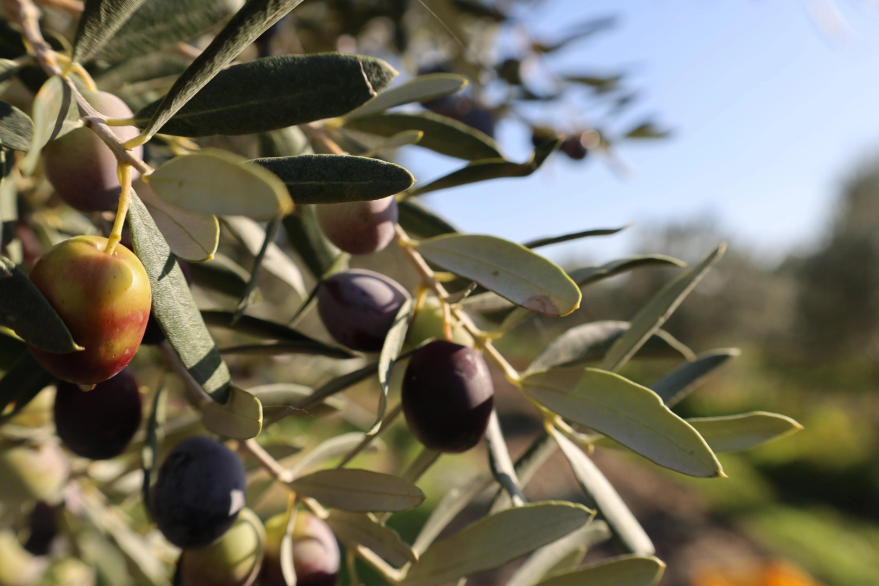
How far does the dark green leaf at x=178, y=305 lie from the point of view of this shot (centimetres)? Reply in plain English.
The range from the camera to the dark green leaf at x=178, y=305 is 11.7 centimeters.
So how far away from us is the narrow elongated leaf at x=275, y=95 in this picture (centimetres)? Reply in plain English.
Along the camera's viewing axis, the narrow elongated leaf at x=275, y=95 is 12.2 centimeters out.
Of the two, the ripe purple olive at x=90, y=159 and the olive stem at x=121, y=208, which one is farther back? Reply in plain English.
Of the pair the ripe purple olive at x=90, y=159 and the olive stem at x=121, y=208, the one farther out is the ripe purple olive.
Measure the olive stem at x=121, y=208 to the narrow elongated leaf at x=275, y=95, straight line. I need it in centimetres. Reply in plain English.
Measured point to point, the olive stem at x=121, y=208 and the narrow elongated leaf at x=275, y=95 are 3.1 centimeters apart.
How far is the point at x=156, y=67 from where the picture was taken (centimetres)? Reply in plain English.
The distance between the lens and the point at x=156, y=67 is 19.2 centimeters.
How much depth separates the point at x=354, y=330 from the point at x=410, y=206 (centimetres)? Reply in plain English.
Along the viewing axis, the point at x=410, y=206 lies beyond the point at x=354, y=330 by 2.6 centimeters.
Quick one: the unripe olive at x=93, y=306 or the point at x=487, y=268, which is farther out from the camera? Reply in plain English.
Of the point at x=487, y=268 and the unripe olive at x=93, y=306, the more distant from the viewpoint is the point at x=487, y=268.
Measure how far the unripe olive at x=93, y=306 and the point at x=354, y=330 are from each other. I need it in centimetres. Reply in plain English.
The Euclidean distance from the unripe olive at x=93, y=306 to the point at x=354, y=330 measures 6.8 centimeters.
